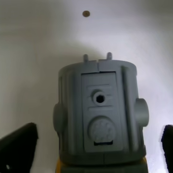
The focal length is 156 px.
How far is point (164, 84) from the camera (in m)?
0.139
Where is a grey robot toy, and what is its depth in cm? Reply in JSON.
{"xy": [98, 119], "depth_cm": 8.0}
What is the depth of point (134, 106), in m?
0.085
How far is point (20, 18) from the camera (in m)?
0.157
